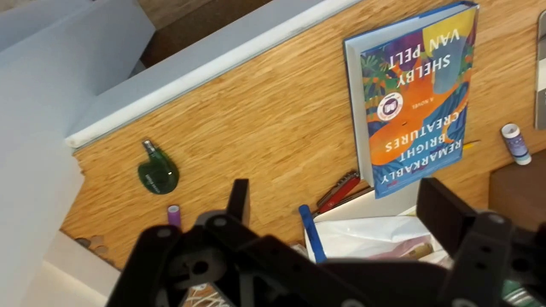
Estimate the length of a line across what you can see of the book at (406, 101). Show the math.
Real size: about 16.1 cm
Edges: (352, 108), (468, 94)
Size in the image = sqrt((468 - 352)^2 + (108 - 94)^2) = 117 px
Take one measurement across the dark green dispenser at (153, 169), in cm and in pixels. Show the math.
Real size: about 5.2 cm
Edges: (141, 182), (168, 155)
Size in the image = sqrt((168 - 141)^2 + (182 - 155)^2) = 38 px
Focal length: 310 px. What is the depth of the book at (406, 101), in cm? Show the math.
Depth = focal length * real size / size in the image = 310 * 16.1 / 117 = 42.7 cm
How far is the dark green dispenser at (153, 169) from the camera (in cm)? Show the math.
Depth = focal length * real size / size in the image = 310 * 5.2 / 38 = 42.4 cm
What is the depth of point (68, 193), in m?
0.384
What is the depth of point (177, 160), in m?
0.443
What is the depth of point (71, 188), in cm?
39.1
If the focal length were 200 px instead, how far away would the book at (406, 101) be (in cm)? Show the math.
Depth = focal length * real size / size in the image = 200 * 16.1 / 117 = 27.5 cm
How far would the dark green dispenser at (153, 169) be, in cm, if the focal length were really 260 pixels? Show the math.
Depth = focal length * real size / size in the image = 260 * 5.2 / 38 = 35.6 cm
